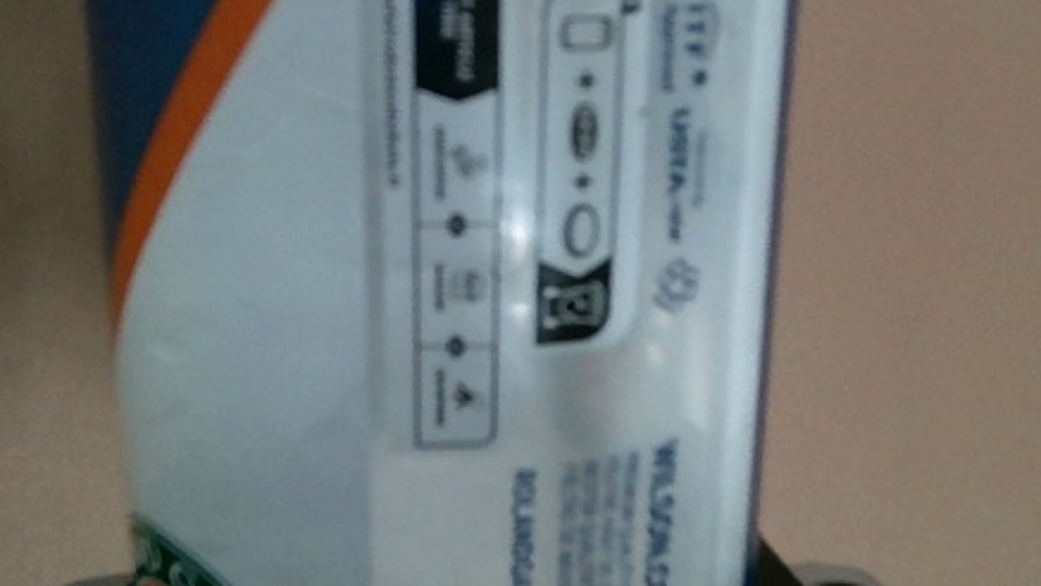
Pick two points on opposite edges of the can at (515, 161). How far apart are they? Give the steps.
True span ≈ 6.2 cm
Edge pixels: (103, 161), (780, 161)
Span in the image = 780 − 103 = 677 px
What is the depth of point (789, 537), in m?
0.22
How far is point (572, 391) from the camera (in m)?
0.08
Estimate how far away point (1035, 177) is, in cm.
22.5
